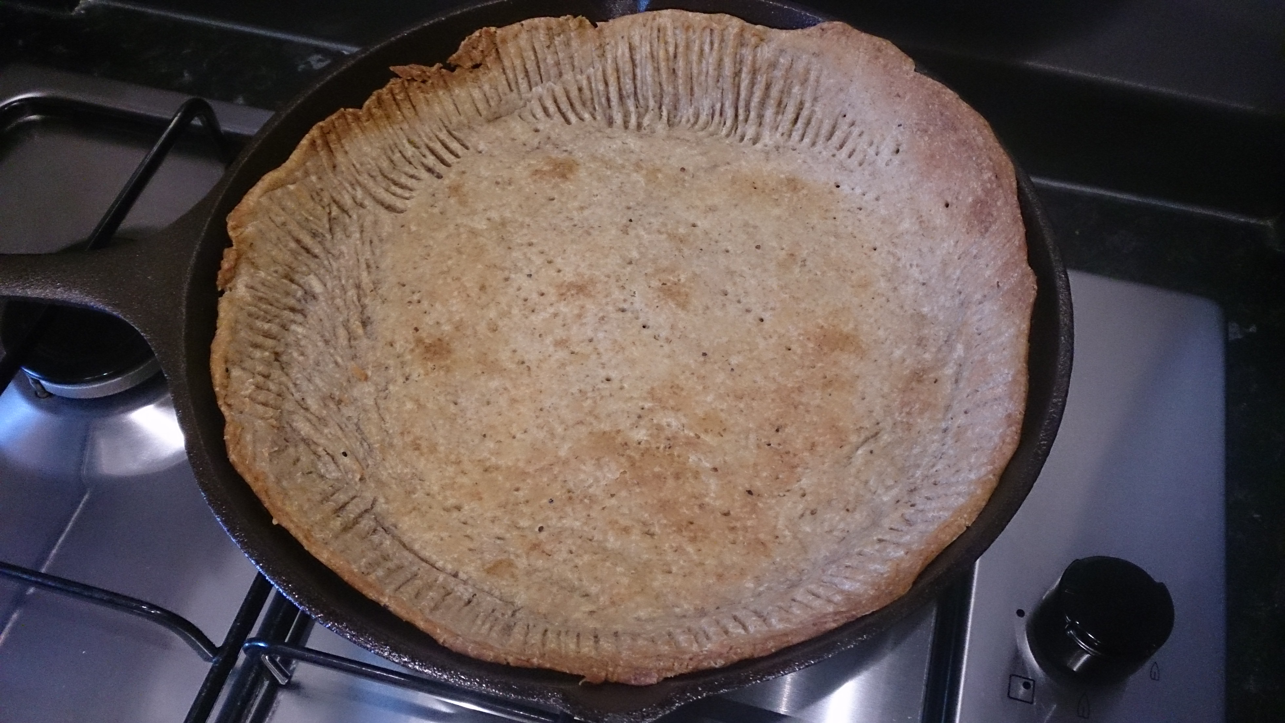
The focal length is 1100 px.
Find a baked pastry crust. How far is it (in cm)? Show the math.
Pixel: (628, 339)
Opposite edges: (217, 383), (1033, 294)
Span in pixels = sqrt((1033 - 217)**2 + (383 - 294)**2) = 821 px
Actual span ~ 29.1 cm
Distance = focal length * actual span / span in pixels = 1100 * 29.1 / 821 = 39.0 cm
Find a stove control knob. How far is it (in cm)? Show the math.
Pixel: (1100, 622)
Opposite edges: (1033, 652), (1168, 589)
Span in pixels = sqrt((1168 - 1033)**2 + (652 - 589)**2) = 149 px
Actual span ~ 4.7 cm
Distance = focal length * actual span / span in pixels = 1100 * 4.7 / 149 = 34.7 cm
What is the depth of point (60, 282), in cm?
35.5
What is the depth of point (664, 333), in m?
0.400
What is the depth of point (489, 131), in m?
0.440
